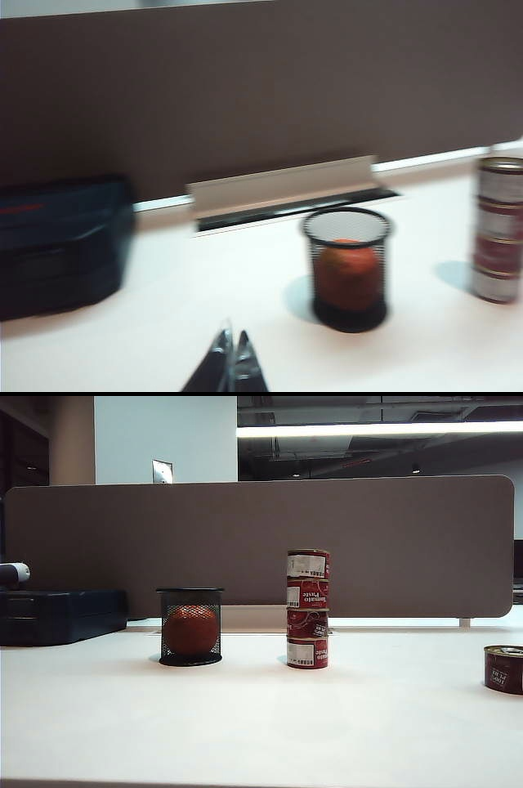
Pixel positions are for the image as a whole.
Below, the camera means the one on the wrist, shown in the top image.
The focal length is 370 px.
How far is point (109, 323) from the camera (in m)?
0.410
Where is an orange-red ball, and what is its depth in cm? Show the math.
Pixel: (347, 272)
Opposite edges: (316, 279), (380, 279)
Size in pixels = 380 - 316 = 64 px
Actual size ≈ 6.1 cm
Distance = focal length × actual size / size in pixels = 370 × 6.1 / 64 = 35.3 cm
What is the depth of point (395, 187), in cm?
71.7
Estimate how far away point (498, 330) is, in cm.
35.0
